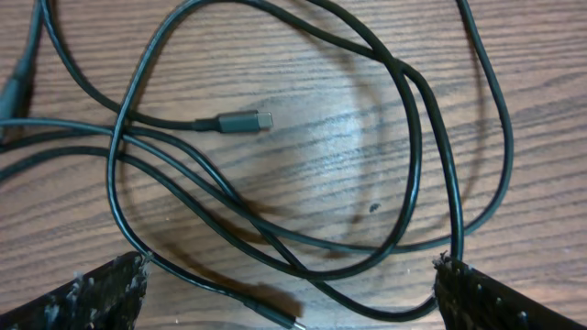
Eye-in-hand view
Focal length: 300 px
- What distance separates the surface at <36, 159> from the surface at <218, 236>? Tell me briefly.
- approx 113 mm
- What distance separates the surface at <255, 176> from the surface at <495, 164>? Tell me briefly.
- approx 139 mm
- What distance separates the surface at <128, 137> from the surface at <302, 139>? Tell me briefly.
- approx 96 mm
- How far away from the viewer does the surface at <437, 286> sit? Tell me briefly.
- 96 mm.
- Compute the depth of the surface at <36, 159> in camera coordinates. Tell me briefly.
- Close to 168 mm.
